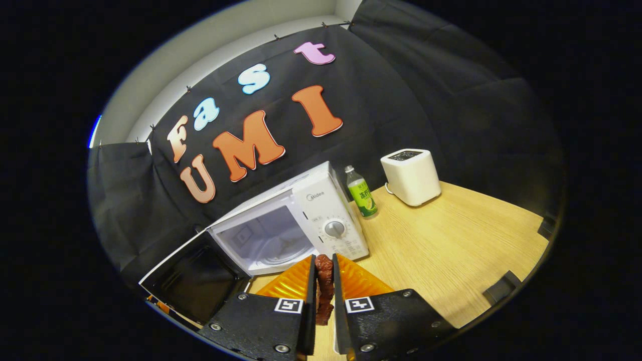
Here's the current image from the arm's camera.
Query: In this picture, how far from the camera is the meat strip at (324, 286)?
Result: Its depth is about 9.9 cm.
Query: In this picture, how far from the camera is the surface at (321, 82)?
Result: Its depth is about 64.1 cm.
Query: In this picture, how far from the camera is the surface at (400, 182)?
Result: Its depth is about 44.7 cm.
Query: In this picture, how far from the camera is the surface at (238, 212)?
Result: Its depth is about 36.1 cm.
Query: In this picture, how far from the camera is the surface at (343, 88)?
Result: Its depth is about 64.7 cm.
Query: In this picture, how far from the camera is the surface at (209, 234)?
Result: Its depth is about 36.6 cm.
